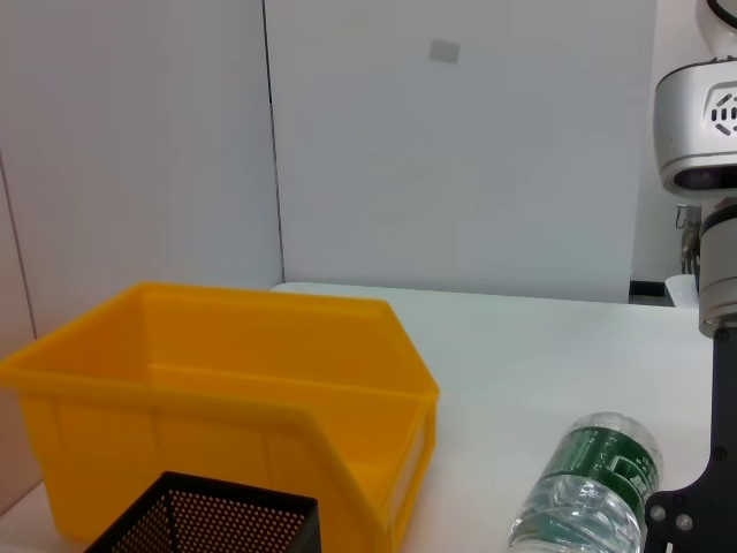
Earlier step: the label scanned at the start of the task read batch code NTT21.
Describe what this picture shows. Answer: A yellow plastic bin, a black mesh container and a clear bottle with a green label sit on a white table in front of pale panels, with part of a white and black robot device at the right.
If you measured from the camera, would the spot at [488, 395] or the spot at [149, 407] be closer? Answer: spot at [149, 407]
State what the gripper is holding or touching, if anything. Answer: The gripper doesn't appear to be holding anything.
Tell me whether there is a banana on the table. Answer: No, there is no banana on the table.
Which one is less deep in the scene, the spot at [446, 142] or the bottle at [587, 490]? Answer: bottle at [587, 490]
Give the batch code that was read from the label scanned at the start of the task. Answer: The batch code was NTT21.
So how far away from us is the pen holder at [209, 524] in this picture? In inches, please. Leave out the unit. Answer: 11.8
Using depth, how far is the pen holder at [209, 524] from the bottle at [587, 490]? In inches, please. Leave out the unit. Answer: 7.6
